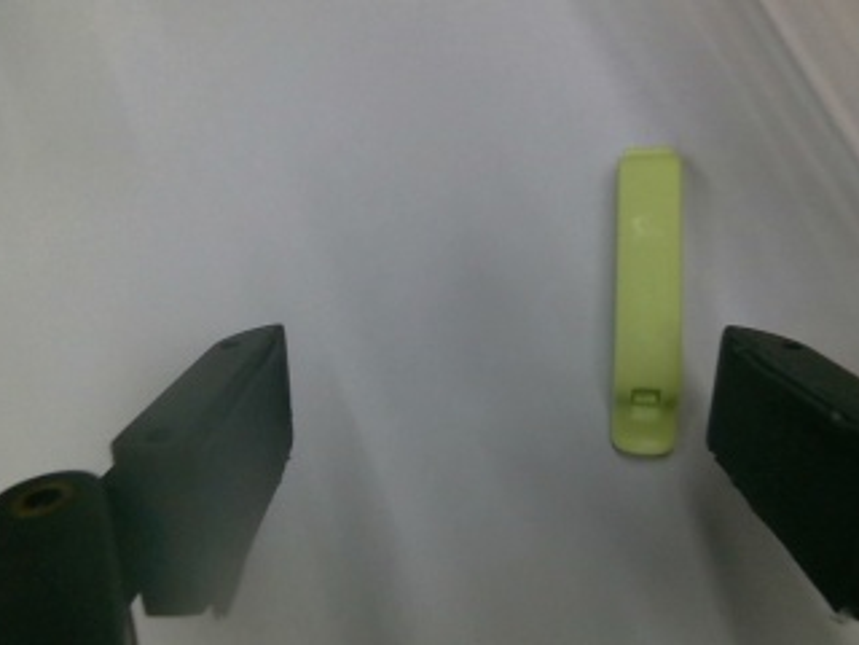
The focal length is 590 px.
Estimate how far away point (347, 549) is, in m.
0.139
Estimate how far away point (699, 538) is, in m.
0.121
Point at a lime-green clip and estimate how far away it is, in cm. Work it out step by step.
Pixel: (648, 288)
Endpoints: (645, 452), (652, 149)
Size in pixels = √((652 − 645)² + (452 − 149)²) = 303 px
Actual size ≈ 6.6 cm
Depth = focal length × actual size / size in pixels = 590 × 6.6 / 303 = 12.9 cm
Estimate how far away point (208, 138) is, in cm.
17.0
